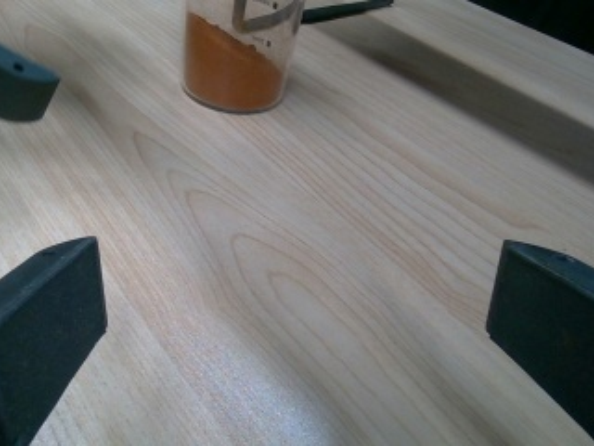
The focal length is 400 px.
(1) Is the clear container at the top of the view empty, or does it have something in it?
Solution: It is partly filled with something.
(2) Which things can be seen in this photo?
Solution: A clear container with orange-brown contents, a wood-grain surface, two dark gripper jaws, a dark object at the upper left and a dark bar-like piece beside the container.
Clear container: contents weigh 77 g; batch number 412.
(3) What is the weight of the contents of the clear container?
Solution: 77 g
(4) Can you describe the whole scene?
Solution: A pale wooden surface with a visible grain fills most of the view. A clear container holding an orange-brown substance stands near the top, and dark gripper jaws show at the left and right edges. Another dark object pokes in at the upper left.
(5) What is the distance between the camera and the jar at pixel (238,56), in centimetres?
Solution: It's roughly 31.4 cm from the lens.
